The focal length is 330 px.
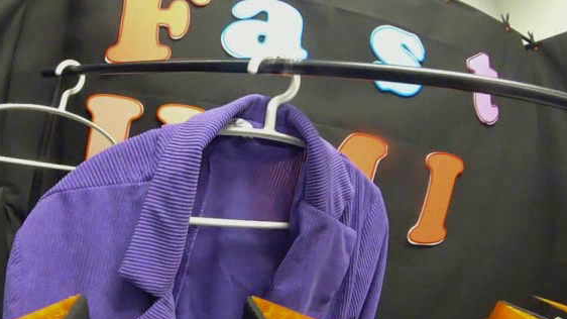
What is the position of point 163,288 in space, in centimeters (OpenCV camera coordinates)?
(-8.9, 12.0, 22.9)

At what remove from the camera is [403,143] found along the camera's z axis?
2.683ft

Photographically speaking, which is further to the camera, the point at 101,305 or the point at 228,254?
the point at 228,254

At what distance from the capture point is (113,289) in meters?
0.216

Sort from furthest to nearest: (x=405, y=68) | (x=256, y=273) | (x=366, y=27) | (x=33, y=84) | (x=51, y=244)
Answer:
(x=366, y=27)
(x=33, y=84)
(x=256, y=273)
(x=405, y=68)
(x=51, y=244)

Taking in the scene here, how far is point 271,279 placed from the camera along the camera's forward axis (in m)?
0.321

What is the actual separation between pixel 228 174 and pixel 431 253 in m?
0.761

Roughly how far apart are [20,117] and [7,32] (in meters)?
0.293

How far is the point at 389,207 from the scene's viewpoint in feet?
2.679

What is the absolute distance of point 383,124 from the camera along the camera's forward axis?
81.8cm

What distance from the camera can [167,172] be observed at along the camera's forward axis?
0.772 feet

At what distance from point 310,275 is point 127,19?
31.23 inches

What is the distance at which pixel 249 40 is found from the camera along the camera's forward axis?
77.0cm

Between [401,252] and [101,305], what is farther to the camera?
[401,252]

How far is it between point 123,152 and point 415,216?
0.784m

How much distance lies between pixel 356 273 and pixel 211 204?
21.1 centimetres

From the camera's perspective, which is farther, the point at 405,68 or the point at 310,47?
the point at 310,47

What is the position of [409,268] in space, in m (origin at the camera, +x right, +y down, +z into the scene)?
(0.379, 0.333, 0.822)

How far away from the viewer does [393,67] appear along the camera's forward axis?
27.2cm

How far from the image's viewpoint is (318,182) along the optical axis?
1.014ft

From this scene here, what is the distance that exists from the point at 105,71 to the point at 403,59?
0.779 metres

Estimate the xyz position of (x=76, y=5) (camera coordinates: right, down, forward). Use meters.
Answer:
(-0.544, -0.508, 0.672)

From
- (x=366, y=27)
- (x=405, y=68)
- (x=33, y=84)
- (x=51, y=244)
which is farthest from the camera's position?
(x=366, y=27)
